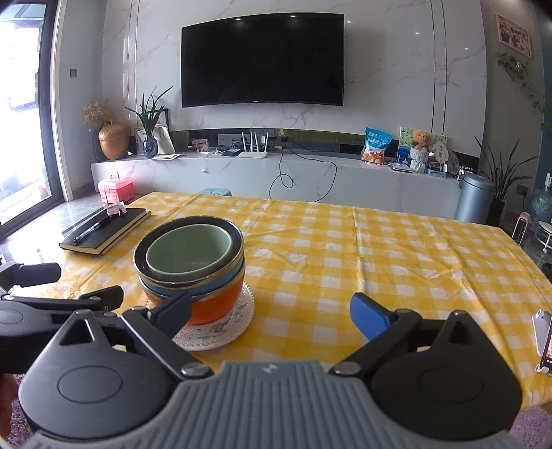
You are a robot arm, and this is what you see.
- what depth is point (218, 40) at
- About 148.9 centimeters.
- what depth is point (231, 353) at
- About 29.3 centimeters.
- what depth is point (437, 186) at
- About 144.4 centimeters.
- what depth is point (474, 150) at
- About 145.2 centimeters.
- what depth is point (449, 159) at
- About 149.5 centimeters.
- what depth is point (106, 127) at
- About 186.4 centimeters.
